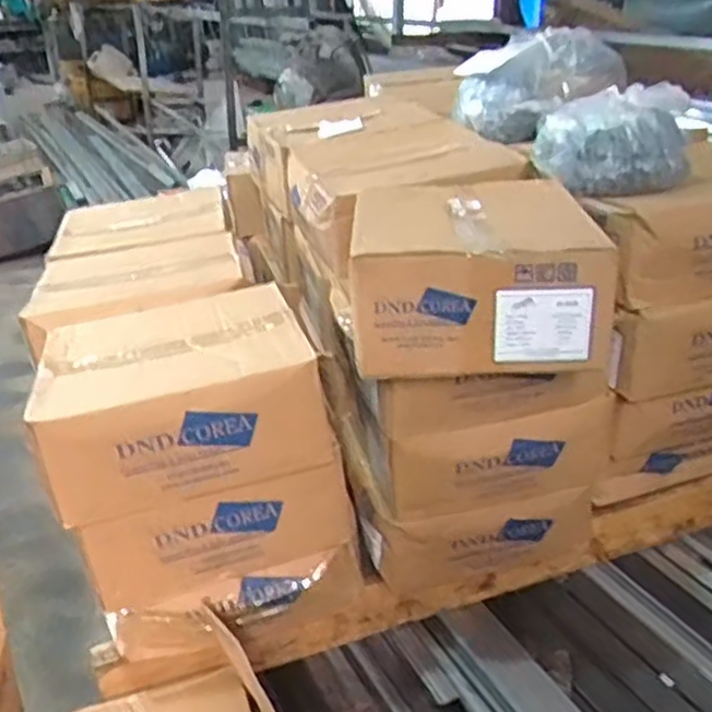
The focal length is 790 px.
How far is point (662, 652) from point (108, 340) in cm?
87.8

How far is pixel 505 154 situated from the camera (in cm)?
117.1

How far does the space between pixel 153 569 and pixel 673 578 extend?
0.822 metres

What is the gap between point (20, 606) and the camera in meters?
1.318

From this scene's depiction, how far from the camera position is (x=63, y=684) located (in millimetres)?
1181

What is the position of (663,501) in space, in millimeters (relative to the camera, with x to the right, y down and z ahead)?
(498, 236, 1274)

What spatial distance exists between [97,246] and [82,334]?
410 millimetres

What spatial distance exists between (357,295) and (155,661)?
55.9 centimetres

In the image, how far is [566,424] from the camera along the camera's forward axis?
1038mm

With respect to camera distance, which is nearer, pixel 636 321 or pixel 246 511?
pixel 246 511

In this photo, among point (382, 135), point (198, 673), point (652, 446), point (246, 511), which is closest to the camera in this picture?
point (246, 511)

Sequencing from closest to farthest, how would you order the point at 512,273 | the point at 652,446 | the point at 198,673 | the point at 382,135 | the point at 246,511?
the point at 512,273
the point at 246,511
the point at 198,673
the point at 652,446
the point at 382,135

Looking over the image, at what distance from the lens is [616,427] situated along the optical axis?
112.5 centimetres

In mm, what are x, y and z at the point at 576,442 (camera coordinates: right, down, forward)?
(301, 119, 1078)

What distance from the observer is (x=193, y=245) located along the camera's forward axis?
4.255ft

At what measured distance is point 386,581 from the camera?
1087 mm

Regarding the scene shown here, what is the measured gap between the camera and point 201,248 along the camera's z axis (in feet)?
4.216

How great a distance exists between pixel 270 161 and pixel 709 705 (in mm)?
1067

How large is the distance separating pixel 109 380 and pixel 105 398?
4.6 centimetres

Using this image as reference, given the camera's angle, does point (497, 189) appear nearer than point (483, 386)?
No

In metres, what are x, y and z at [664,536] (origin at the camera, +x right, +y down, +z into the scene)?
(0.511, 0.299, 1.304)

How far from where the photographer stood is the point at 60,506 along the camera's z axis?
0.848 metres
